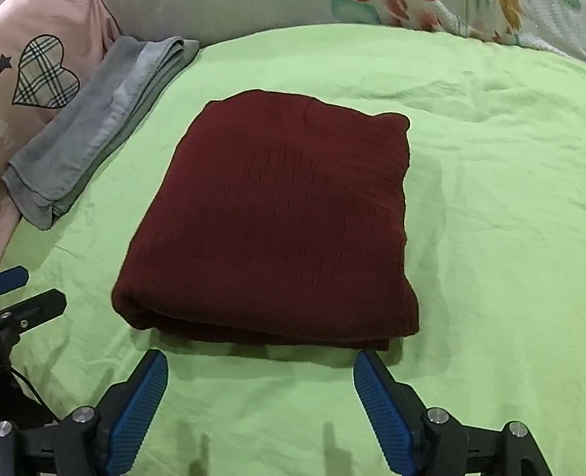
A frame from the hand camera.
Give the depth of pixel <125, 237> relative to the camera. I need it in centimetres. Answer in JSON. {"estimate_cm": 33.7}
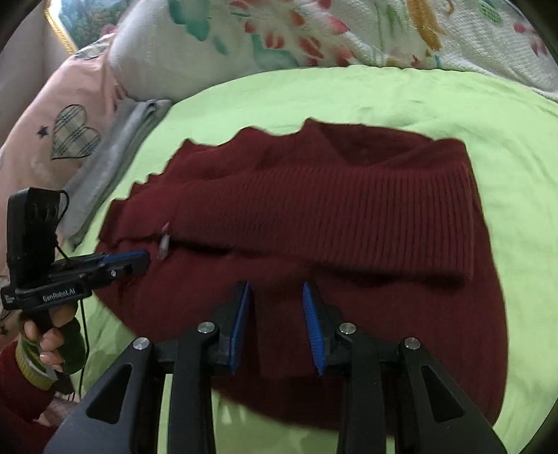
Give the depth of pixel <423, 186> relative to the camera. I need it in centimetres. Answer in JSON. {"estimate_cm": 10.9}
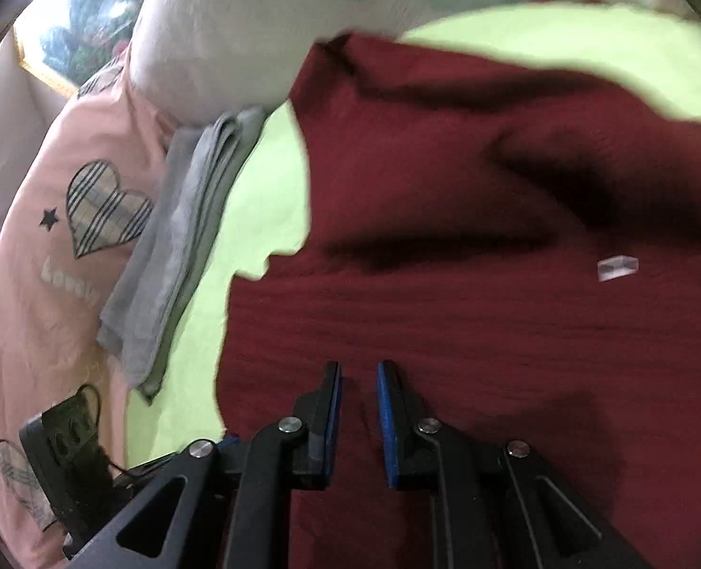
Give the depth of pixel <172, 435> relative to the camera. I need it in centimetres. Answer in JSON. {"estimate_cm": 28.1}
